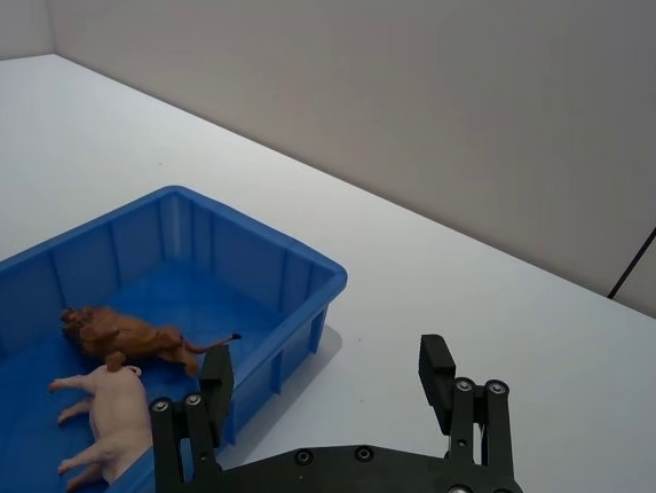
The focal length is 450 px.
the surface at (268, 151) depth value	616 mm
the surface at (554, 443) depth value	317 mm
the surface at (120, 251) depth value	350 mm
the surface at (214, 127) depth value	655 mm
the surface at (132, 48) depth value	695 mm
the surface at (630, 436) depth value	331 mm
